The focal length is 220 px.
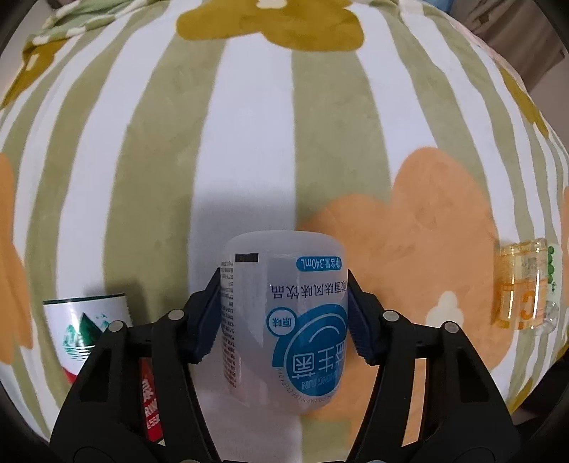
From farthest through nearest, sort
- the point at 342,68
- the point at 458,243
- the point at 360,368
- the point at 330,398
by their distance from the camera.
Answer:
the point at 342,68 → the point at 458,243 → the point at 360,368 → the point at 330,398

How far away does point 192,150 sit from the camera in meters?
0.13

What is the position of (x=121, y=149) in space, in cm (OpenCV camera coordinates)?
(-12.0, -5.2, 12.4)

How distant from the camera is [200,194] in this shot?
124 millimetres

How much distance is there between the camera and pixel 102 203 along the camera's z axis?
0.12 meters

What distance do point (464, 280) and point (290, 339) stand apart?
0.15 m

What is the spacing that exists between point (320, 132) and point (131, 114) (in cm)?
14.9

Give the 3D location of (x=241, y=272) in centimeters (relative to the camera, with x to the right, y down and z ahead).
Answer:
(-1.6, 2.0, 7.9)

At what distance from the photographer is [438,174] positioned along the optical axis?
0.14 m

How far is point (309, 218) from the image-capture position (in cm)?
12.6

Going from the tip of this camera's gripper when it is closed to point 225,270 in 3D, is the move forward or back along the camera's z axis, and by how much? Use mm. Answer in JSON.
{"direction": "back", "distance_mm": 44}

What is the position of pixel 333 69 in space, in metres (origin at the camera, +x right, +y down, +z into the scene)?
(0.043, -0.129, 0.155)

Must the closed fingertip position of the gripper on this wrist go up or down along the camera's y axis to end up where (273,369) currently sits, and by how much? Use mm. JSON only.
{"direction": "down", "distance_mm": 19}

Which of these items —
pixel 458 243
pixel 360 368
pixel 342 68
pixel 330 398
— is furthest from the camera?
pixel 342 68

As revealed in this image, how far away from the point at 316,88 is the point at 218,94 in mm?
75

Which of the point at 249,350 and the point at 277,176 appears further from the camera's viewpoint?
the point at 277,176

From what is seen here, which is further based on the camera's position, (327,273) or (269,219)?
(269,219)

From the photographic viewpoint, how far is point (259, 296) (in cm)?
7.4

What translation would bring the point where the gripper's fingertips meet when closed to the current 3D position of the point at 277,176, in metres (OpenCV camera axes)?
(-0.003, -0.061, 0.000)

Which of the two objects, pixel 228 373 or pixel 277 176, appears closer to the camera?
pixel 228 373

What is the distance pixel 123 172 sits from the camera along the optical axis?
12.2 centimetres

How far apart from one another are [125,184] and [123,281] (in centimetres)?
6.5

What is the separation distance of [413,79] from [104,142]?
0.30m

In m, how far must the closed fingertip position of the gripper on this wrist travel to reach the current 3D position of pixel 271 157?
0.07

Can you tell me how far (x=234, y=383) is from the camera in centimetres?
7.1

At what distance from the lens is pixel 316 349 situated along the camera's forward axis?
7.0cm

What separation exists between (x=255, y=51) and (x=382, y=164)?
5.71 inches
